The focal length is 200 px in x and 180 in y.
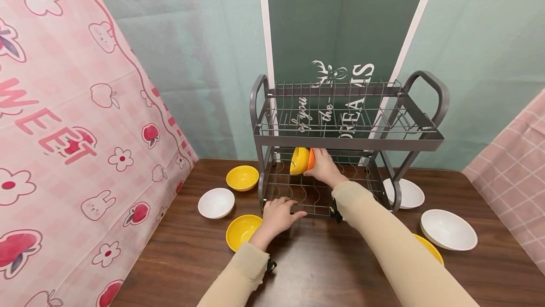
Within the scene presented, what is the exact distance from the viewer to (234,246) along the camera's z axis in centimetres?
52.5

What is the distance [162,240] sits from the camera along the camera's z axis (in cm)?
58.3

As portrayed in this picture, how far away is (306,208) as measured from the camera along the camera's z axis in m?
0.63

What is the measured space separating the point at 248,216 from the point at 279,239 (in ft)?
0.39

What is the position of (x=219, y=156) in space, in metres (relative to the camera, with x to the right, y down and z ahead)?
(-0.204, 0.012, 0.818)

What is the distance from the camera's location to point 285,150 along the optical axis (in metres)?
0.76

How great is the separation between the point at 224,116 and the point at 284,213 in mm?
392

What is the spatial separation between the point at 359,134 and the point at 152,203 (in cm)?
69.0

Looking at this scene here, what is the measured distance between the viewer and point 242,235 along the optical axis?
53.7 cm

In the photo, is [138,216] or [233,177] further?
[233,177]

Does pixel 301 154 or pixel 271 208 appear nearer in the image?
pixel 271 208

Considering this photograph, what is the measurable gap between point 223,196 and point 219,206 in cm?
3.4

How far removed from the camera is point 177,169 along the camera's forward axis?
0.69m

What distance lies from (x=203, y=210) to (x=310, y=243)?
1.069 ft

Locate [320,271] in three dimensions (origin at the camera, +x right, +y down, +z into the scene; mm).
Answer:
(130, 323, 484)

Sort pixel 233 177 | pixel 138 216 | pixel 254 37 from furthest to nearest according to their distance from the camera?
pixel 233 177
pixel 138 216
pixel 254 37

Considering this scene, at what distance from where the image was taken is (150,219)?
582mm

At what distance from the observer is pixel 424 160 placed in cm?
67.1

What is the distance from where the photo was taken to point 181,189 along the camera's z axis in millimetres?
727

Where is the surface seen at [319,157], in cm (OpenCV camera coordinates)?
(14.1, 1.3, 53.7)

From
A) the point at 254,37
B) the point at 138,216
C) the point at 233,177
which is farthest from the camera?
the point at 233,177

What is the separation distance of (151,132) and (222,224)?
14.55 inches

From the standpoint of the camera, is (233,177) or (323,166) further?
(233,177)
